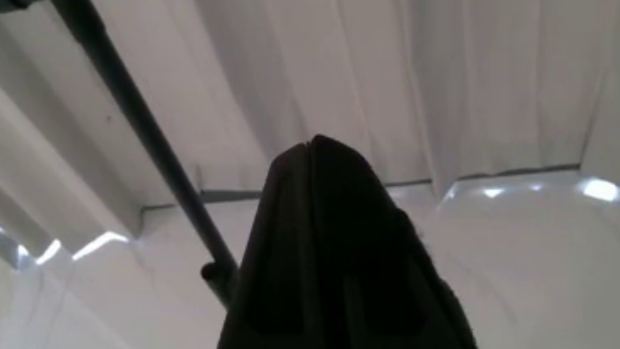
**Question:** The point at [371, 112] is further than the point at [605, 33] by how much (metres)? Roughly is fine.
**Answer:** 0.2 m

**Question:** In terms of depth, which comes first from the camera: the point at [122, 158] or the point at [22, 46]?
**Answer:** the point at [22, 46]

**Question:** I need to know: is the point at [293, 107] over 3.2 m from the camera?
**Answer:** nope

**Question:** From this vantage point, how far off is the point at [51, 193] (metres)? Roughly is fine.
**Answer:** 1.5 m

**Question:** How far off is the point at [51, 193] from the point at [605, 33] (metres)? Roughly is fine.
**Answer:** 1.5 m

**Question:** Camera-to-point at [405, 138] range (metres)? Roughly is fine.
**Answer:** 1.5 m

